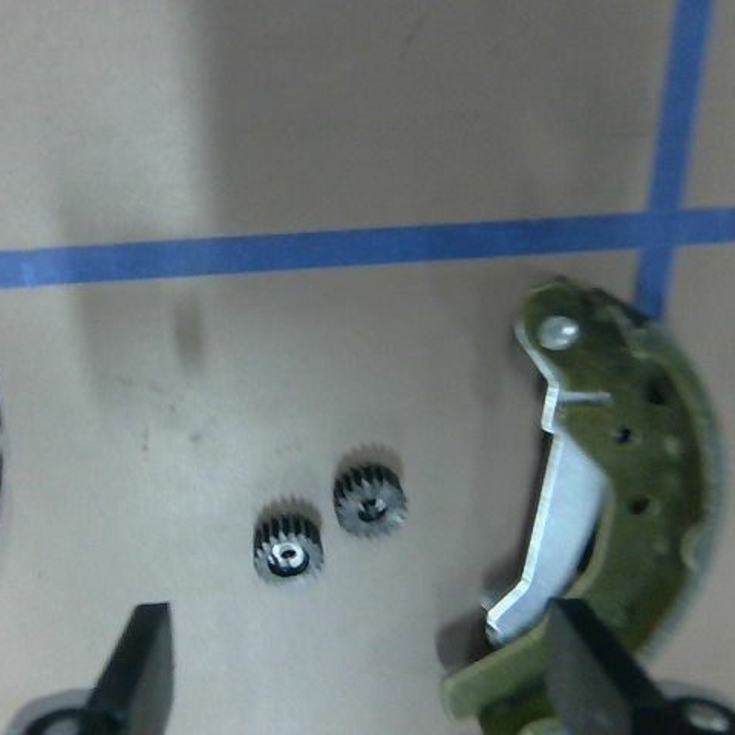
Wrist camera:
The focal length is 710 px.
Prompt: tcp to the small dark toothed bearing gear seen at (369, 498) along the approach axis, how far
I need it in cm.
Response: 6.3

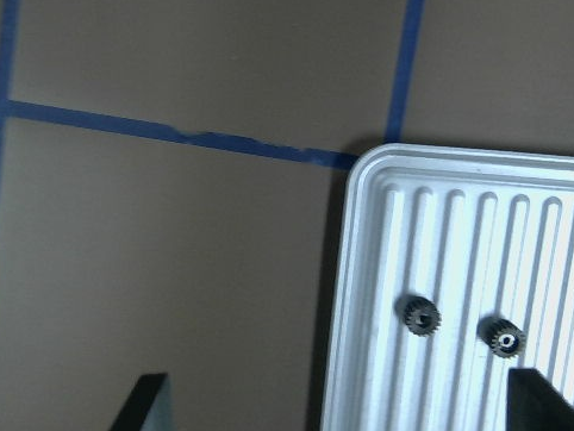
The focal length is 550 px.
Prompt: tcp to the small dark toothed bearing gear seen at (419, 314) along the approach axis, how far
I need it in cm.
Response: 17.7

